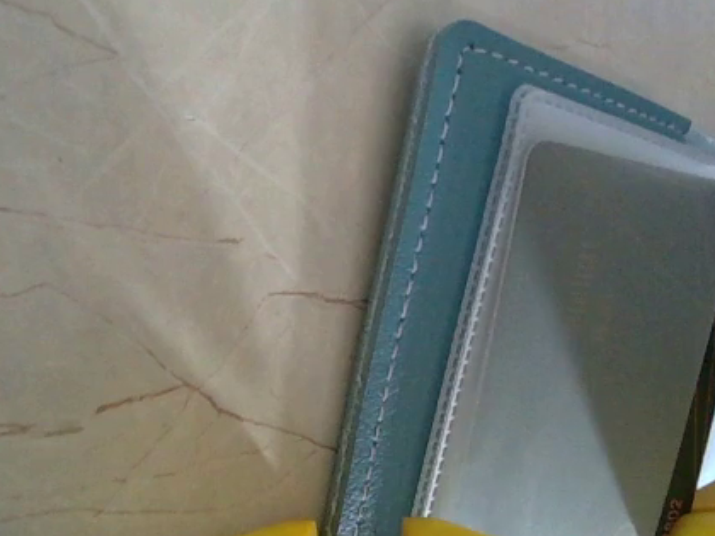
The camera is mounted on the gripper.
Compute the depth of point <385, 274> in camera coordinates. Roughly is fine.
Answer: around 9 centimetres
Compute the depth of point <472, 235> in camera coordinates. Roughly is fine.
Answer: around 9 centimetres
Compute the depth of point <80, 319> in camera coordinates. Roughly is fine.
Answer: around 7 centimetres
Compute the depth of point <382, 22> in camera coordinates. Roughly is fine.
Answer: around 8 centimetres
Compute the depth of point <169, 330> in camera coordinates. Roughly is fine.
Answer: around 7 centimetres
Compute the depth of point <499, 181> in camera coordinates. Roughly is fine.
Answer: around 10 centimetres
